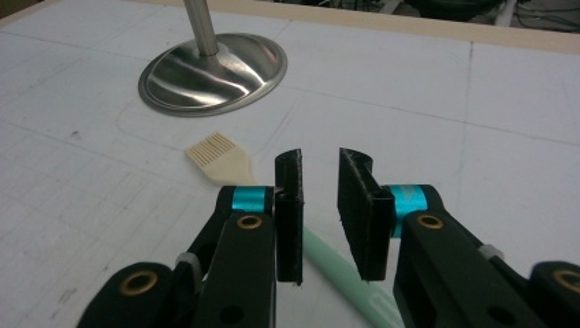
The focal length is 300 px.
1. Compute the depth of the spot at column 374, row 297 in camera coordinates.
Somewhere near 0.145 m.
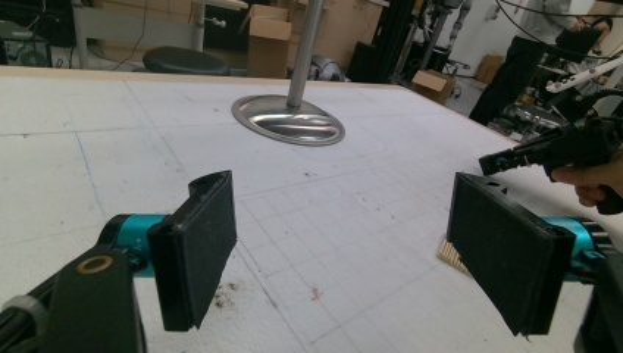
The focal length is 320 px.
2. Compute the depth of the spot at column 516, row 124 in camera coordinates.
Somewhere near 2.675 m.
